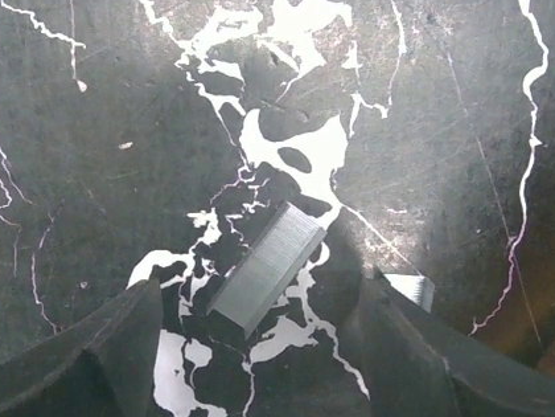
Q1. Please tell me the depth of the point at (70, 178) as seen from the camera.
A1. Its depth is about 14.4 cm.

Q2. depth from camera for the point at (267, 200)
A2. That's 15.0 cm.

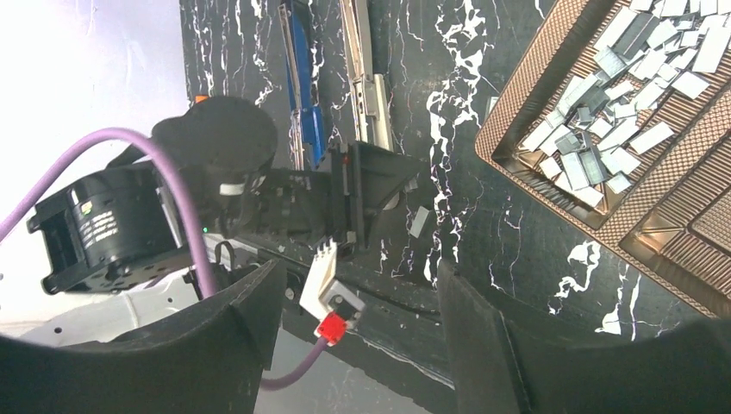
Q3. Please tell me the depth of the point at (432, 81) as seen from the camera.
A3. Its depth is about 38.0 cm.

Q4. depth from camera for the point at (671, 174)
A4. That's 23.0 cm.

